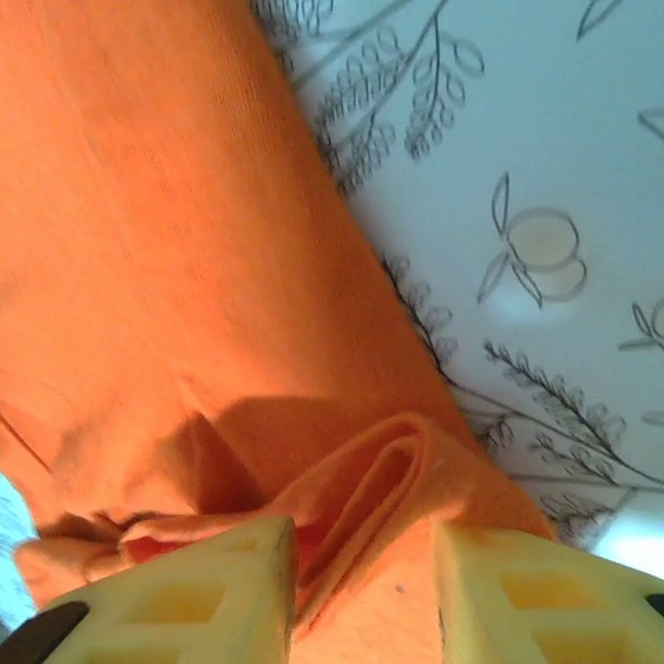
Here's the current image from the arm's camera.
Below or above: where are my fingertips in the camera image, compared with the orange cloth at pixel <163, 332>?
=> below
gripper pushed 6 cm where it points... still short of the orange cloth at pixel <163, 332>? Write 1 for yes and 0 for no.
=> 0
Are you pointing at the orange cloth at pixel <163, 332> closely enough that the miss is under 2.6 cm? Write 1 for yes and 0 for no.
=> 0
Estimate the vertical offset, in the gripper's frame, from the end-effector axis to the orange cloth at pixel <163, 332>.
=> up: 2.3 cm
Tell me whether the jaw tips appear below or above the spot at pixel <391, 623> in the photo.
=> above
